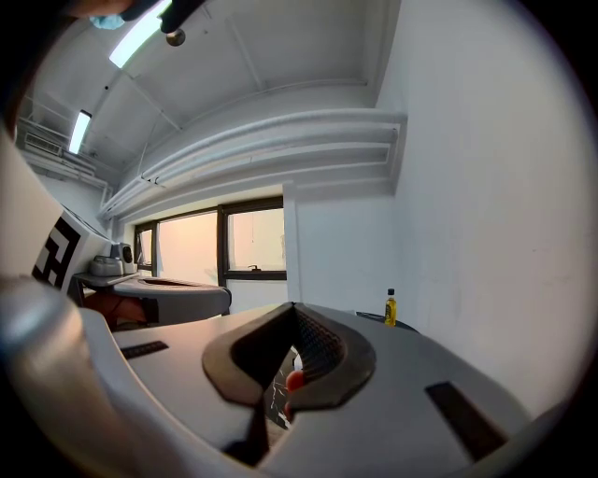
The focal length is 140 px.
Query: Could you check which is nearer to the camera, the spot at 362,299 or the spot at 249,262?
(1) the spot at 362,299
(2) the spot at 249,262
Result: (1)
Query: The spot at 353,221 is how far from the camera?
(1) 2.38 metres
(2) 1.22 metres
Result: (2)
Query: Tell me which of the spot at 290,299 and the spot at 167,231 is more distant from the lens.
(1) the spot at 167,231
(2) the spot at 290,299
Result: (1)
Query: What's the as-the-crow-flies distance from the spot at 362,299 to the spot at 167,231?
(1) 2.10 metres
(2) 1.42 metres
(3) 3.09 metres
Result: (3)
Query: closer one? the spot at 221,259 / the spot at 408,279
(1) the spot at 221,259
(2) the spot at 408,279
Result: (2)
